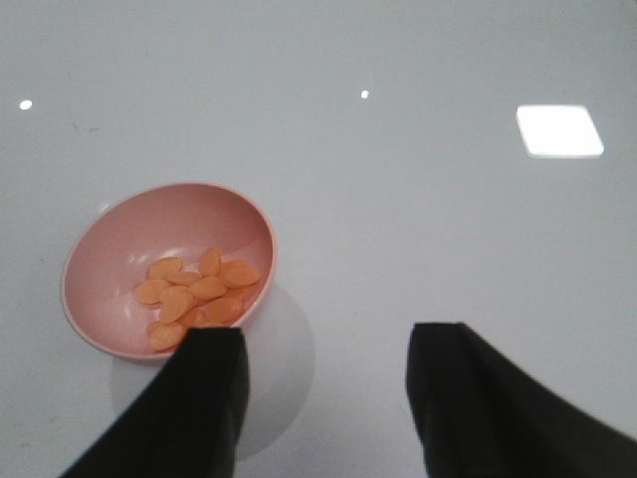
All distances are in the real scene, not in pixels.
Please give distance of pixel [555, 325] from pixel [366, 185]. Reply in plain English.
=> Measured in 3D, the distance from pixel [555, 325] to pixel [366, 185] is 17.8 cm.
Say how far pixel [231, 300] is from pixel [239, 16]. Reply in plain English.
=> The distance of pixel [231, 300] from pixel [239, 16] is about 40.6 cm.
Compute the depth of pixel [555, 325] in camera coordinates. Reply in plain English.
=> Along the camera's viewing axis, pixel [555, 325] is 33.6 cm out.
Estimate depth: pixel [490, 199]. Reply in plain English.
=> Pixel [490, 199] has a depth from the camera of 40.7 cm.
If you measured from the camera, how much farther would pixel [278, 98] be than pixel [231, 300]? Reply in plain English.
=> The depth gap between pixel [231, 300] and the farther pixel [278, 98] is 16.2 cm.
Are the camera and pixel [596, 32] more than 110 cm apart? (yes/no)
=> no
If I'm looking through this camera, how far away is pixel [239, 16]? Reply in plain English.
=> The photo places pixel [239, 16] at a depth of 60.1 cm.
